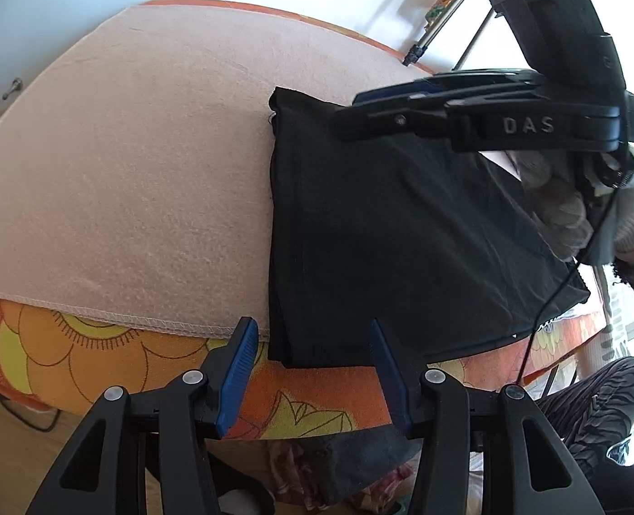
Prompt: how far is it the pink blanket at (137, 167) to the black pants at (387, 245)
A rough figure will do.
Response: about 165 mm

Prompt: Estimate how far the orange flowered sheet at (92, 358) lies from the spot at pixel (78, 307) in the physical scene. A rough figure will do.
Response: about 27 mm

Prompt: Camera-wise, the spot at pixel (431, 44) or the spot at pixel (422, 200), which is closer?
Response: the spot at pixel (422, 200)

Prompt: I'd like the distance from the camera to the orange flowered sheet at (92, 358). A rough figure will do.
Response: about 97 mm

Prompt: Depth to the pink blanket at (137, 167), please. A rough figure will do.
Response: about 145 mm

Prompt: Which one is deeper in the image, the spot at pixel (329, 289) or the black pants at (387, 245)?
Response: the black pants at (387, 245)

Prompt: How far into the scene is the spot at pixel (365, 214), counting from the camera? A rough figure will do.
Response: about 170 mm

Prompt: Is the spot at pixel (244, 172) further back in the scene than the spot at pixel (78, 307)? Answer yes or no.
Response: yes

